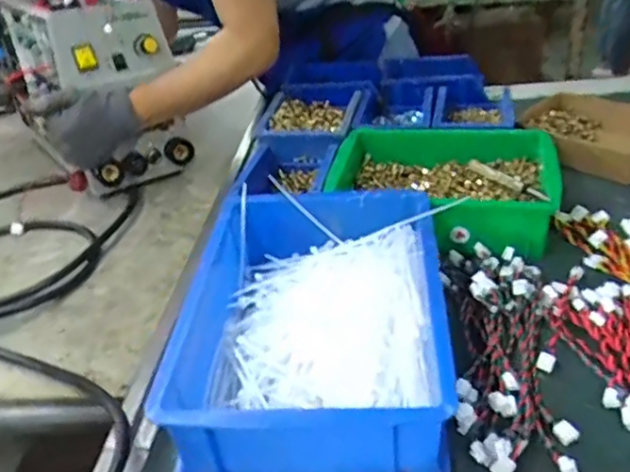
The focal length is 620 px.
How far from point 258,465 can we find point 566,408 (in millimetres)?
244

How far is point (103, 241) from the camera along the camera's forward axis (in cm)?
78.8

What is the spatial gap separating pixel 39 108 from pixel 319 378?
51.0cm

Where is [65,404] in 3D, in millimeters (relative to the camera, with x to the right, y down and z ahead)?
(-225, 153, 572)

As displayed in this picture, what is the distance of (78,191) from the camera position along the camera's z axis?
0.862 meters

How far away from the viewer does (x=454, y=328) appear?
1.781ft

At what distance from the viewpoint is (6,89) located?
40.54 inches

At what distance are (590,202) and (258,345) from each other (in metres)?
0.528

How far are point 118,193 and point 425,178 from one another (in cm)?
42.6

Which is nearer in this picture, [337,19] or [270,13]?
[270,13]

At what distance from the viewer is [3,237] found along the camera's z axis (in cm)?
81.8

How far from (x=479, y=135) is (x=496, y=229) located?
0.485ft

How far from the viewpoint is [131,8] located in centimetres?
79.4

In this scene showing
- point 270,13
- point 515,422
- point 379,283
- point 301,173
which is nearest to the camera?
point 515,422

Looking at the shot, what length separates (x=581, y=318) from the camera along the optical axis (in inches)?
21.55

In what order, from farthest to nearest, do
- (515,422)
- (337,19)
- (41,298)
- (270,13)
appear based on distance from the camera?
(337,19), (270,13), (41,298), (515,422)

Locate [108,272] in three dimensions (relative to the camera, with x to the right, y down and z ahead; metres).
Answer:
(-0.236, 0.042, 0.725)

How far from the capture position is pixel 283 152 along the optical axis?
2.657 feet

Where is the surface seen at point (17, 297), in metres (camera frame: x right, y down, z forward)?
(-0.332, 0.069, 0.713)

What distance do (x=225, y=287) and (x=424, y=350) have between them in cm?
19.8

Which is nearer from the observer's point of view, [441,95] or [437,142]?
[437,142]

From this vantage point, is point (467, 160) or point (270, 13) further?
point (270, 13)

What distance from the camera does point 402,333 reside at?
51.9cm
